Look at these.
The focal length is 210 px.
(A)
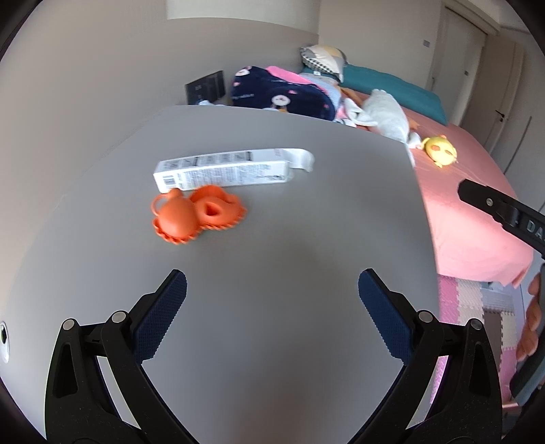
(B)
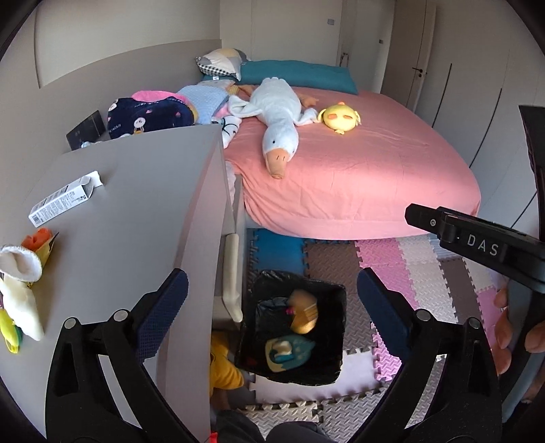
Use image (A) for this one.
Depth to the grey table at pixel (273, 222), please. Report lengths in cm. 19.0
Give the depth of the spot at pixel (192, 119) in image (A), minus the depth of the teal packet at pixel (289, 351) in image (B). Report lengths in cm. -32.7
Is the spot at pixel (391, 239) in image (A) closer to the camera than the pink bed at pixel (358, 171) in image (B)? yes
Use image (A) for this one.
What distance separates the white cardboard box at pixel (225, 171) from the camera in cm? 20.4
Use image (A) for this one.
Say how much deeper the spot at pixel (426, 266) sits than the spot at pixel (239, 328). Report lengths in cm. 3.3
